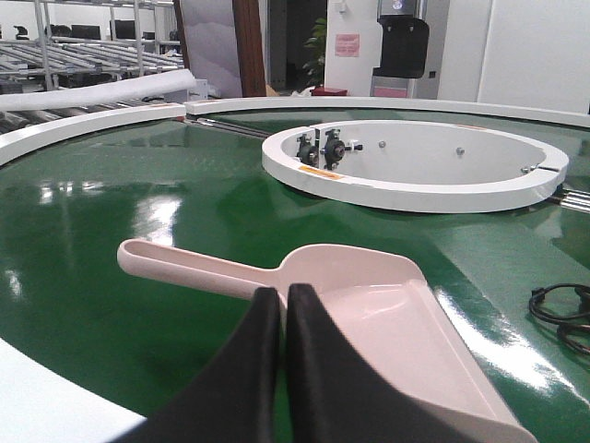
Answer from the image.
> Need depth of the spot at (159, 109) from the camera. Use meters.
1.39 m
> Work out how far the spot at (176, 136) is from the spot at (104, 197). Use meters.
0.49 m
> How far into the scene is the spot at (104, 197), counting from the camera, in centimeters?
73 cm
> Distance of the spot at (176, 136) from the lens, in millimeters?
1187 mm
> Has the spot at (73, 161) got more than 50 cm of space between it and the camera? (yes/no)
yes
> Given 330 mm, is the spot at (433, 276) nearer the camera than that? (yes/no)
no
